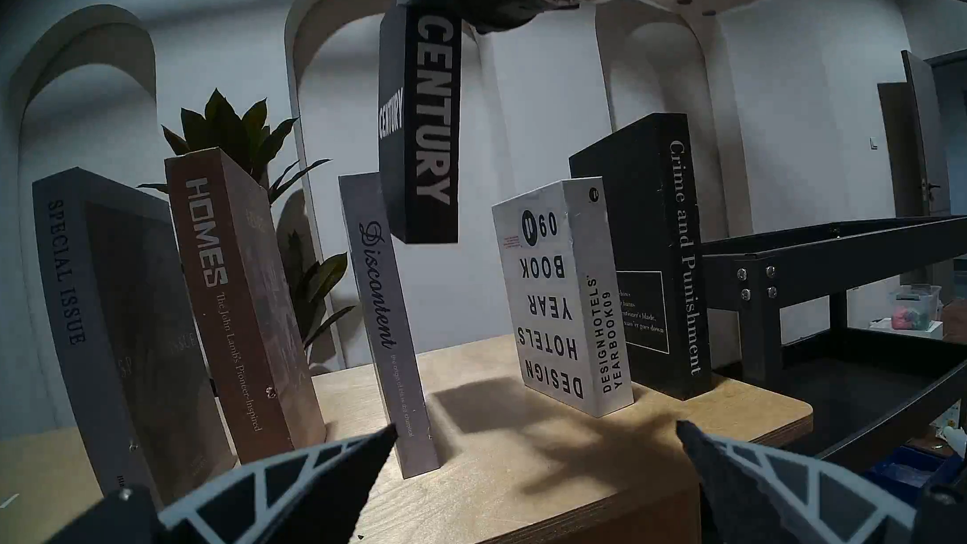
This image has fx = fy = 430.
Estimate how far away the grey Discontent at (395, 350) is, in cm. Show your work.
Real size ≈ 23.9 cm
Endpoints: (353, 175), (425, 473)
Apparent size = sqrt((425 - 353)^2 + (473 - 175)^2) = 307 px
Distance from the camera = focal length * real size / apparent size = 430 * 23.9 / 307 = 33.5 cm
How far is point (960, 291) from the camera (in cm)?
363.1
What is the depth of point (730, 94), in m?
2.131
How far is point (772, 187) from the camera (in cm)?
222.7
